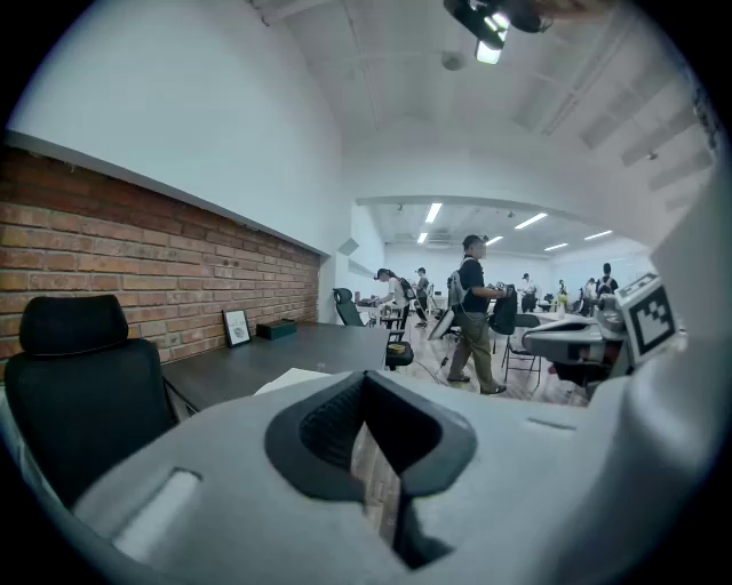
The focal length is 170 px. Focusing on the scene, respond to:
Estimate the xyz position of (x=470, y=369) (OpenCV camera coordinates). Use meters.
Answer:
(1.536, 1.179, 2.151)

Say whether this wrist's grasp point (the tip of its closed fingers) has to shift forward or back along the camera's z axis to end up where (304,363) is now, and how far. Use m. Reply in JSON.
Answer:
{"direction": "forward", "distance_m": 0.591}

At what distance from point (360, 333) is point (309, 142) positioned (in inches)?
63.87

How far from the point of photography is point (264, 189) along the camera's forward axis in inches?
32.16

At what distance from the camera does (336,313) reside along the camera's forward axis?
1.88 metres

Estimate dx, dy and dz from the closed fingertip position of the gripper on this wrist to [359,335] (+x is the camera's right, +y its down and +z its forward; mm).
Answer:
(-44, 281, 1100)

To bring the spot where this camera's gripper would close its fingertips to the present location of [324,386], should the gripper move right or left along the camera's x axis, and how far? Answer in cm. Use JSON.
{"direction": "left", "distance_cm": 3.0}

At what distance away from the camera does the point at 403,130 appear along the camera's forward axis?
1664 mm

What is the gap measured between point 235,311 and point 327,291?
3.635 ft

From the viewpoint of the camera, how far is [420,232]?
15.969ft

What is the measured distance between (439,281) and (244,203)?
198.10 inches

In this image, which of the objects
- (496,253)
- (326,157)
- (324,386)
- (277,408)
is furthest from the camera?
(496,253)

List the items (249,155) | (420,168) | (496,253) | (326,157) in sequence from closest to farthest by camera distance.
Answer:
(249,155) < (326,157) < (420,168) < (496,253)

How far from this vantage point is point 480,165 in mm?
1511

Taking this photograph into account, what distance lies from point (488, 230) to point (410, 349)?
15.151 feet

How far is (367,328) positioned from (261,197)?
1.19 meters

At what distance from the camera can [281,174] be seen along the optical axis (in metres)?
0.93

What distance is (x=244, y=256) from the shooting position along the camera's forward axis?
887 mm

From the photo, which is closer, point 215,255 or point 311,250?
point 215,255

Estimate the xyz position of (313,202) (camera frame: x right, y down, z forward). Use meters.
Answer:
(-0.437, -0.741, 1.367)

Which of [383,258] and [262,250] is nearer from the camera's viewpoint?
[262,250]

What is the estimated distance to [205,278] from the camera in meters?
0.65

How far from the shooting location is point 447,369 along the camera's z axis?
7.182ft

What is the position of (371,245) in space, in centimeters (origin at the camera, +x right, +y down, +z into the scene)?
(14.4, -99.6, 385.9)

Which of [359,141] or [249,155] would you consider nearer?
[249,155]

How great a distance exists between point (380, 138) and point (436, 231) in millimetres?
3667

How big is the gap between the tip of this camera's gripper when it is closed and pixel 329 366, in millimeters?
672
